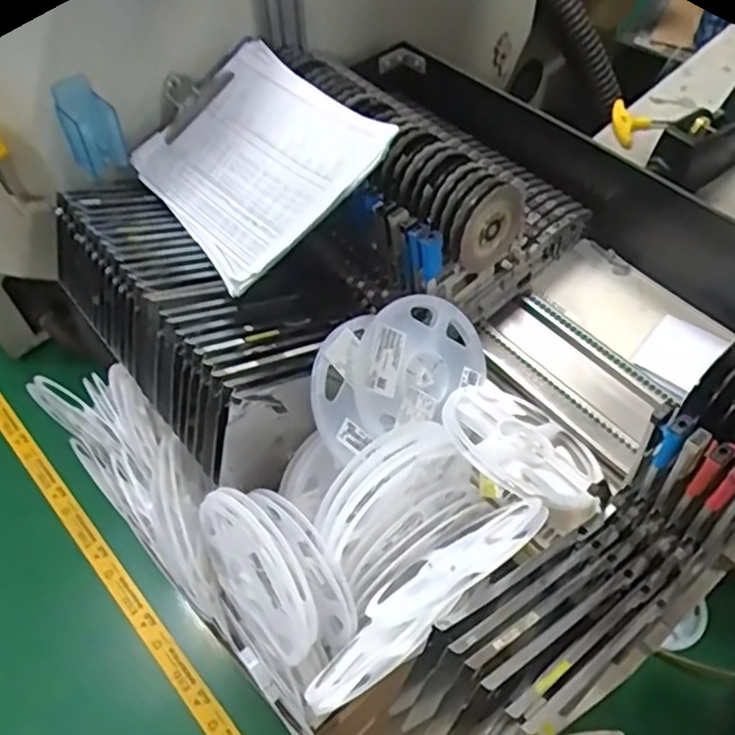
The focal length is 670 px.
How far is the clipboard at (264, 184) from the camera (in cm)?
76.3
